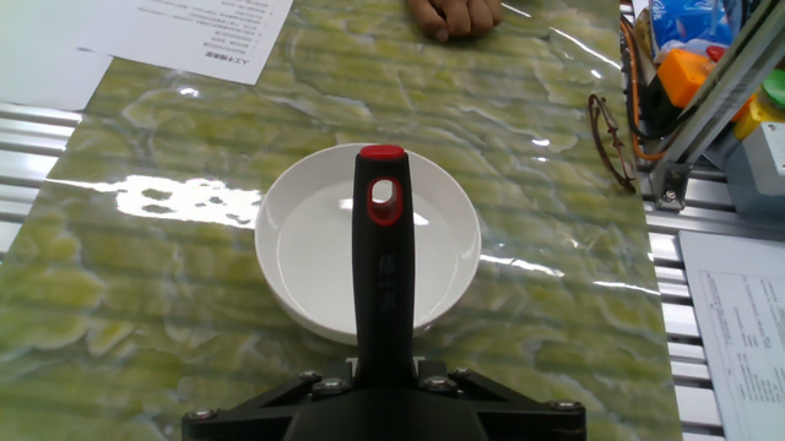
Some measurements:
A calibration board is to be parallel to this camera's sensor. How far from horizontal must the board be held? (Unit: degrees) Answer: 33
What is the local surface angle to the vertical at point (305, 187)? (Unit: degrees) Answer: 19
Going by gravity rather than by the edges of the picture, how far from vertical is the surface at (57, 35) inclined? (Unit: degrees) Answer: 89
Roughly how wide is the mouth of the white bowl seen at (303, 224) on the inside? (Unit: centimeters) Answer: 17.5
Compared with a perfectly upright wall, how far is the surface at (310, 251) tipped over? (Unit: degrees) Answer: 64
